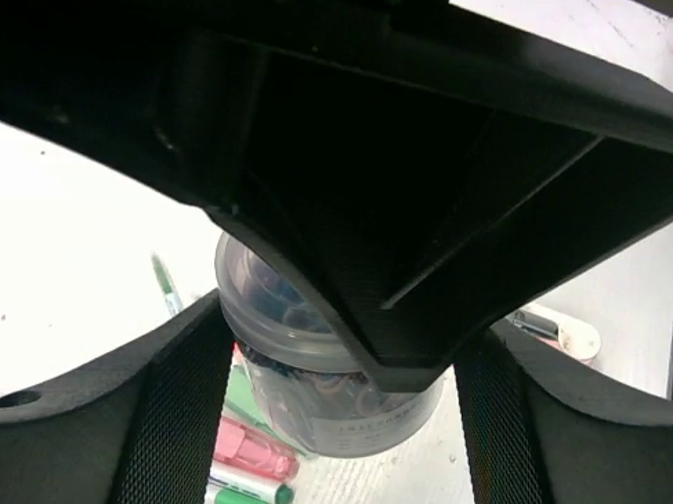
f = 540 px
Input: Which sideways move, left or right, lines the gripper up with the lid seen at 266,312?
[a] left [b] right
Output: [a]
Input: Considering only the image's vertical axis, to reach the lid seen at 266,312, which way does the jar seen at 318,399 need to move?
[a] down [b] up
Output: [b]
